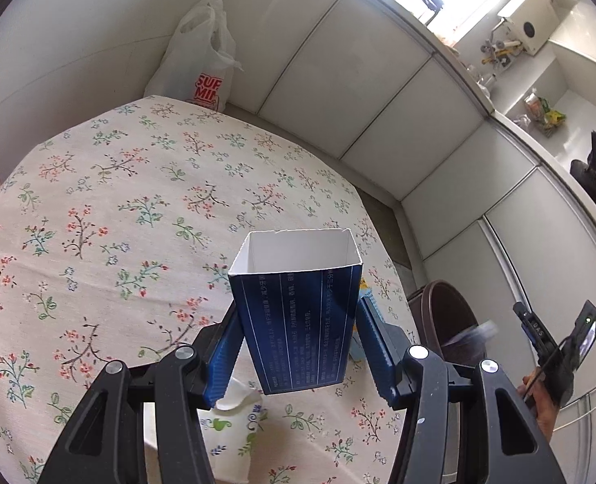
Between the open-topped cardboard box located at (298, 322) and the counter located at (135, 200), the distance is 232 millimeters.
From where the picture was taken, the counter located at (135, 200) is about 230 millimeters away.
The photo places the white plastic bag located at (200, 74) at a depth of 596 millimeters.
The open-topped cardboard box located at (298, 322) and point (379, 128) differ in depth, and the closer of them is the open-topped cardboard box located at (298, 322).
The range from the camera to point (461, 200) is 863 millimeters.
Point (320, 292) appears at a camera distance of 97 millimeters.
